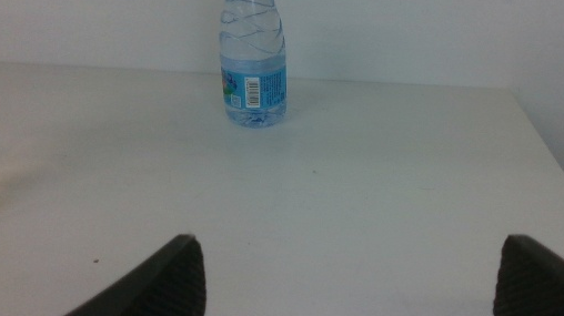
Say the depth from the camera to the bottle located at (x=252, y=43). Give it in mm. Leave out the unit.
483
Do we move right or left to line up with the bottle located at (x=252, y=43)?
left
